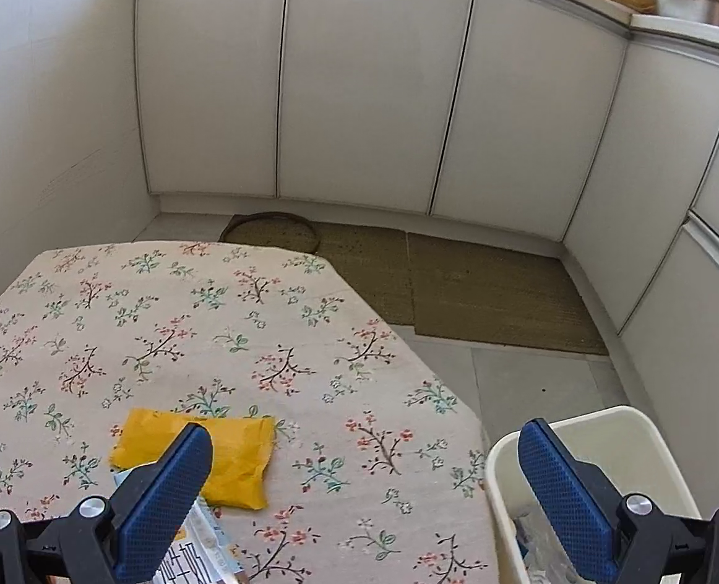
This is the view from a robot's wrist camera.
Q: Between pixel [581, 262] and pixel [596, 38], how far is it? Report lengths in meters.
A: Around 0.596 m, point to point.
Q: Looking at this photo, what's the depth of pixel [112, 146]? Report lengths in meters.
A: Looks like 0.758 m.
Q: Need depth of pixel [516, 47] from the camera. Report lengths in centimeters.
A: 69.1 cm or so.
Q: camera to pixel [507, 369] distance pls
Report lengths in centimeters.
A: Roughly 71.7 cm.
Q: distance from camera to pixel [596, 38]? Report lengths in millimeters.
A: Close to 632 mm.
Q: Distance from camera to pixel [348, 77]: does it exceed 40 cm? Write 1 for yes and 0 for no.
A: 1
